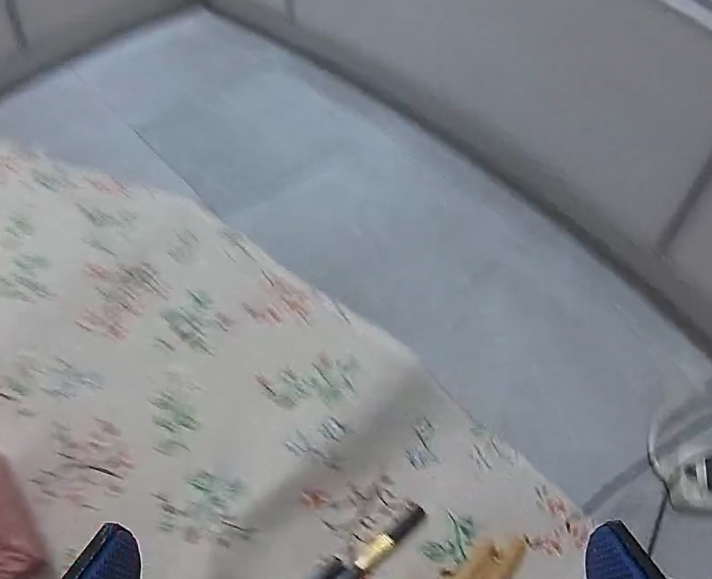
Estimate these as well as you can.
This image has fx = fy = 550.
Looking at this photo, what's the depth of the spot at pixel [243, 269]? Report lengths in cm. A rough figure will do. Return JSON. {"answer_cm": 33}
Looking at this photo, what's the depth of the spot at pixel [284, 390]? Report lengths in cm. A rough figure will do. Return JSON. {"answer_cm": 28}
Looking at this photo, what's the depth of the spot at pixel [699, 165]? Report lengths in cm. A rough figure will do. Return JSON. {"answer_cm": 49}
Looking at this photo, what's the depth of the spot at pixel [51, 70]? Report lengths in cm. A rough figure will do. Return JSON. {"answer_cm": 101}
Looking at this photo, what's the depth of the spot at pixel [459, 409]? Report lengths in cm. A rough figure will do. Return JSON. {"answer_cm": 27}
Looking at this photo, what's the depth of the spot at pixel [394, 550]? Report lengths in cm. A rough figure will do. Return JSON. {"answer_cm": 23}
